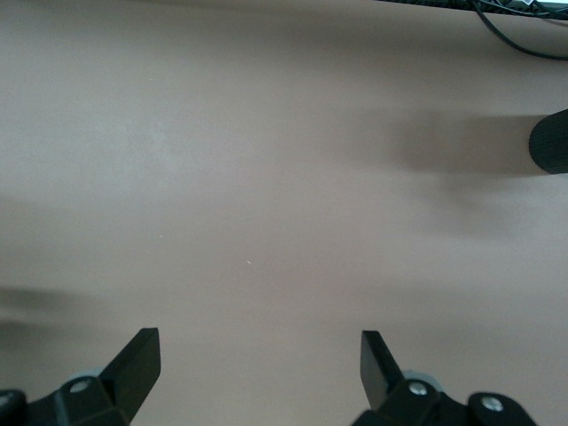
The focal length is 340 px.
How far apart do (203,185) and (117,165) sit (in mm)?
146

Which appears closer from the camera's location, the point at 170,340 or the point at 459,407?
the point at 459,407

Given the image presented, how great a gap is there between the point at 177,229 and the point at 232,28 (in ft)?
1.105

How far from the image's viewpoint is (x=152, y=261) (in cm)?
56.4

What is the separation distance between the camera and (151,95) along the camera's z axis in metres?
0.556

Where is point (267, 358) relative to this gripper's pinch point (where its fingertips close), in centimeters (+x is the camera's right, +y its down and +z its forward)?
(-2.0, 17.8, 40.2)

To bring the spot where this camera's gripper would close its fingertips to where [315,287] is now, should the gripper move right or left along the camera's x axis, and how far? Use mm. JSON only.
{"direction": "right", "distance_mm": 58}

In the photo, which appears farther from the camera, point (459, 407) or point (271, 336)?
point (271, 336)

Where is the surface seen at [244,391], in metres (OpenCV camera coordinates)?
(-0.069, 0.295, 0.568)

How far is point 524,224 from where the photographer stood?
55.2 centimetres

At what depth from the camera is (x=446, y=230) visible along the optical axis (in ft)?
1.819

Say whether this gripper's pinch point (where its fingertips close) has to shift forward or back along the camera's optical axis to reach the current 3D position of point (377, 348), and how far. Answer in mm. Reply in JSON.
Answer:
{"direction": "back", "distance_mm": 35}

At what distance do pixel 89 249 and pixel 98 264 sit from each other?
0.029 metres

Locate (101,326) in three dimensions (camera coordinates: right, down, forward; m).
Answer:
(-0.308, 0.187, 0.569)

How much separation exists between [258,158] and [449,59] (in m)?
0.345

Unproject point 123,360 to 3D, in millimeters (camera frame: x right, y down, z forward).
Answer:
(-58, 52, 121)

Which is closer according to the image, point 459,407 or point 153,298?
point 459,407

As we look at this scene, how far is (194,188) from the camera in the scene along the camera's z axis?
56.0cm

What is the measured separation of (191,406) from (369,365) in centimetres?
54.5

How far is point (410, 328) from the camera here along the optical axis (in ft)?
1.837

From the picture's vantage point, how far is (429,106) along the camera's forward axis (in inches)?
21.63

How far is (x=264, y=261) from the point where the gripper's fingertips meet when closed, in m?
0.398

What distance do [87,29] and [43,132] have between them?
7.23 inches

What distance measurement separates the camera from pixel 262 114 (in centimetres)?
55.4

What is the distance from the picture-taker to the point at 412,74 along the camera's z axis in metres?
0.548
